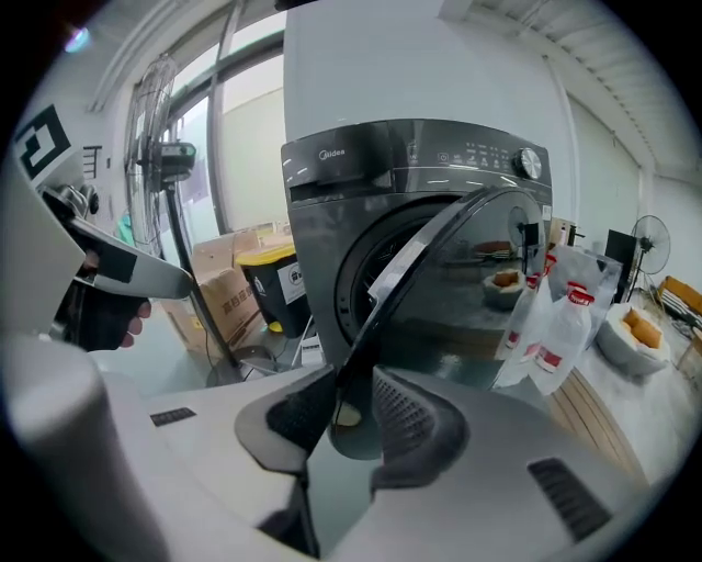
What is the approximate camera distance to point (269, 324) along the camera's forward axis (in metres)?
1.120

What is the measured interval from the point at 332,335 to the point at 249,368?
2.266 ft

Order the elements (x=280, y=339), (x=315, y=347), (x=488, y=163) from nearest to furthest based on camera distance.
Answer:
(x=488, y=163) → (x=315, y=347) → (x=280, y=339)

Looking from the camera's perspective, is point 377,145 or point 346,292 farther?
point 346,292

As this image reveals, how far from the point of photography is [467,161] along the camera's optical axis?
0.223 m

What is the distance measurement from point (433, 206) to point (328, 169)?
0.200 m

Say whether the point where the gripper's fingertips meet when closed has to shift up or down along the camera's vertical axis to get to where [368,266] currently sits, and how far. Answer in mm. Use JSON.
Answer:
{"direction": "up", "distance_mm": 78}

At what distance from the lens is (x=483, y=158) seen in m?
0.216

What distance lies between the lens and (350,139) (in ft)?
0.789

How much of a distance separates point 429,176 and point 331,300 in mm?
318

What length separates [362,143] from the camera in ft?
0.786

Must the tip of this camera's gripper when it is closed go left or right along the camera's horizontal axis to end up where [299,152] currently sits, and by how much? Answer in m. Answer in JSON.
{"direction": "left", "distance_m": 0.098}

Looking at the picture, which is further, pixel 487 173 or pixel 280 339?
pixel 280 339

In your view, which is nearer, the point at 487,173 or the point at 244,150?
the point at 487,173

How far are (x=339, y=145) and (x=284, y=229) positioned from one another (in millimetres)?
1337

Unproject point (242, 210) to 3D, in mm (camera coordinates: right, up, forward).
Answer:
(-1104, 673, 1372)

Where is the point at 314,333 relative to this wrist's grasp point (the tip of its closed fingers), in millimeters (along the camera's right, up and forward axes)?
(-238, -278, 841)

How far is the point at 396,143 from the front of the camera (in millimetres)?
231

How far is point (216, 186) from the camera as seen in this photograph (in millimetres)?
1260

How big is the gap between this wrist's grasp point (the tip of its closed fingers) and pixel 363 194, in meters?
0.260

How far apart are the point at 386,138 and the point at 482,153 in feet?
0.594

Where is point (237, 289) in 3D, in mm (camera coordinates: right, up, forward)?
(-841, -78, 1031)

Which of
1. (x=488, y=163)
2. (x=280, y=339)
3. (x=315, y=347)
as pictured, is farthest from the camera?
(x=280, y=339)

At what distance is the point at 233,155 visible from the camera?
1155mm

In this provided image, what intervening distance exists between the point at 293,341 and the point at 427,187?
43.08 inches

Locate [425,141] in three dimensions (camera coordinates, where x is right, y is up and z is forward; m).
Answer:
(0.122, 0.238, 0.223)

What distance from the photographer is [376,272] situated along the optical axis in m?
0.339
